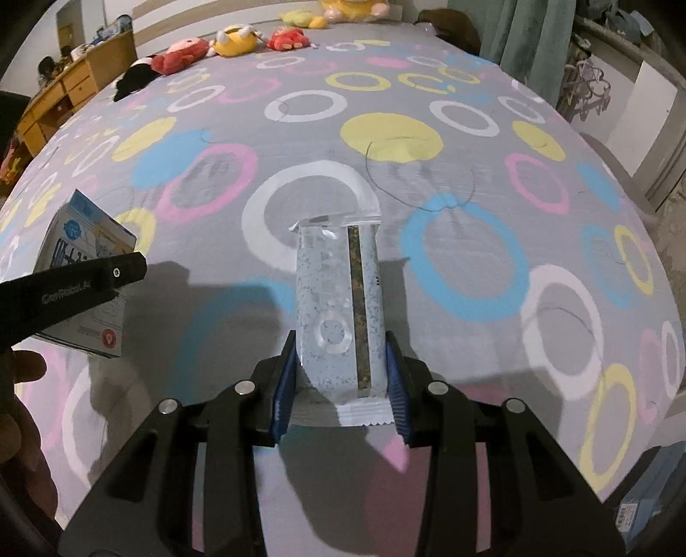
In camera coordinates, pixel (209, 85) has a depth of 14.3 in.
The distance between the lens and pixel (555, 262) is 6.8 in.
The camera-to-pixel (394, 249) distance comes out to 6.8 in.
